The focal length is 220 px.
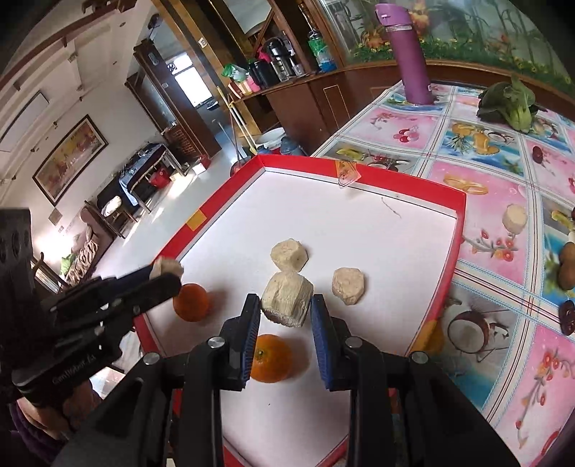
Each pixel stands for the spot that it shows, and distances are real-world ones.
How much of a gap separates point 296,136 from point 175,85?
2.573 meters

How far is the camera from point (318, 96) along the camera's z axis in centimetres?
116.2

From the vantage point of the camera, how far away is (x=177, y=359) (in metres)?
0.069

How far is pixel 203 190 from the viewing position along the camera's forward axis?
97.65 inches

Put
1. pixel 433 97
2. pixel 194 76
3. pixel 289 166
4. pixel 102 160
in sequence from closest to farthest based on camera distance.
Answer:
pixel 289 166 < pixel 433 97 < pixel 102 160 < pixel 194 76

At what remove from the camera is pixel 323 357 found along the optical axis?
0.254ft

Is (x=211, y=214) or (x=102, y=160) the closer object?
(x=211, y=214)

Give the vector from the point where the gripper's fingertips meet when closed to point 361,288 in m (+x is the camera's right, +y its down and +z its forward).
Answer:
(0.050, -0.006, 0.011)

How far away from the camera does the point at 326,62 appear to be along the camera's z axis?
1.001m

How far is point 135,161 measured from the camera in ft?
10.220

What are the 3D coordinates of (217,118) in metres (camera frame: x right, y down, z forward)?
(-1.385, -2.555, 3.869)

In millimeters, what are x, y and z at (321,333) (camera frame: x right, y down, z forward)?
(15, 38, 86)

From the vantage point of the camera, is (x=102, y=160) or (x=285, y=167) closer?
(x=285, y=167)

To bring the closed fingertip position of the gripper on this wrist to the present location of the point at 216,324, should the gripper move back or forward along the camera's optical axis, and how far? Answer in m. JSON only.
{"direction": "forward", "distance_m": 0.046}

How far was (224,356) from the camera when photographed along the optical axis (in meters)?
0.075

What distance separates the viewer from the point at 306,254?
0.593 feet

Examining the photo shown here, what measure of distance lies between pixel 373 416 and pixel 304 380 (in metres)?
0.091

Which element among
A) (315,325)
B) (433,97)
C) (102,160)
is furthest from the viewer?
(102,160)

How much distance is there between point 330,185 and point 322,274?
0.111 metres

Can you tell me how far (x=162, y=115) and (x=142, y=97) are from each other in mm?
696

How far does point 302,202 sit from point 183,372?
0.657ft

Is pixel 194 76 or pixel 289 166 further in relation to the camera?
pixel 194 76

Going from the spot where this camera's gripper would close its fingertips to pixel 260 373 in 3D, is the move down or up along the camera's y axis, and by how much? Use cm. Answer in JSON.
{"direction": "down", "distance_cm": 4.1}

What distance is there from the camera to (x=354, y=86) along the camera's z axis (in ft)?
3.488

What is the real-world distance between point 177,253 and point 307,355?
0.653 feet

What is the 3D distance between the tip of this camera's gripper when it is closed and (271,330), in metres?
0.039

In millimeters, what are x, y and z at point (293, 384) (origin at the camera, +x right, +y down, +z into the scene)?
(5, 93, 123)
